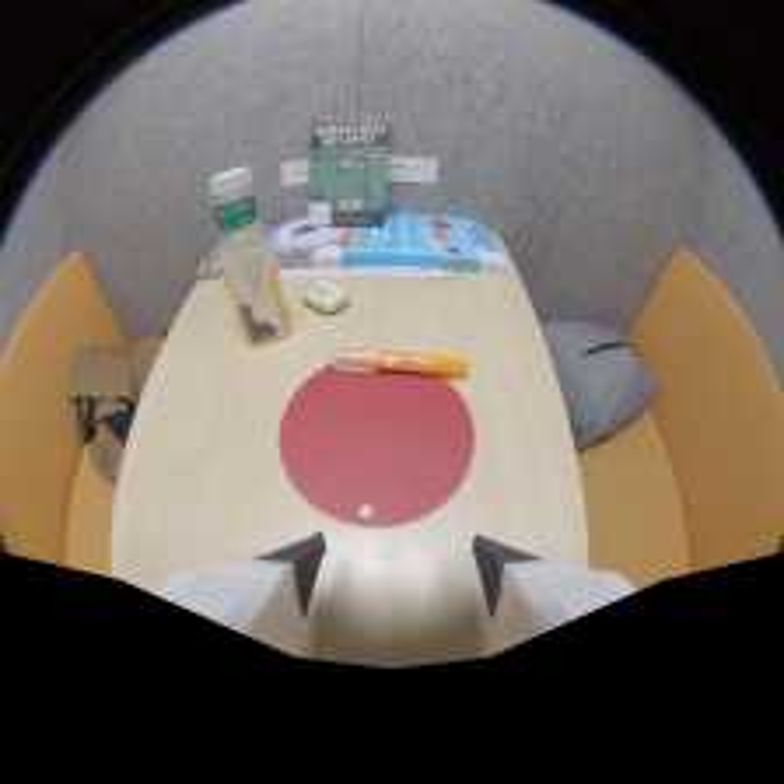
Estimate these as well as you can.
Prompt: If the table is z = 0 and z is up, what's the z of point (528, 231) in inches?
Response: 1.0 in

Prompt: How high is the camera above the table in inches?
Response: 9.2 in

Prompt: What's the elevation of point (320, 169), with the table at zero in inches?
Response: 5.3 in

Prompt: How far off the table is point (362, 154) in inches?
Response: 6.3 in

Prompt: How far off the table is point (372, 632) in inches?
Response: 0.0 in

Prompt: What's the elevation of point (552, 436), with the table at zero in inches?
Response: 0.0 in

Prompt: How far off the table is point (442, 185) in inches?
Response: 3.8 in

